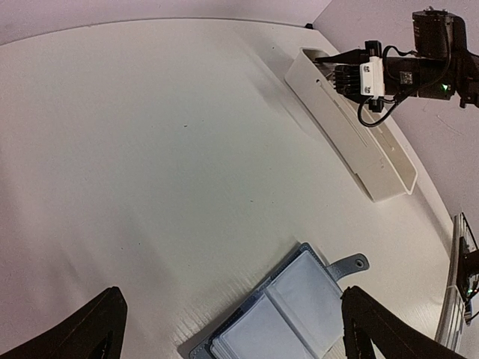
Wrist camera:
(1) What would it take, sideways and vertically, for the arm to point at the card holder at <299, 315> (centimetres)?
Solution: Right by 6.0 cm, down by 11.1 cm.
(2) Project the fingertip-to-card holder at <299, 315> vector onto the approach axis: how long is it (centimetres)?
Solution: 6.6 cm.
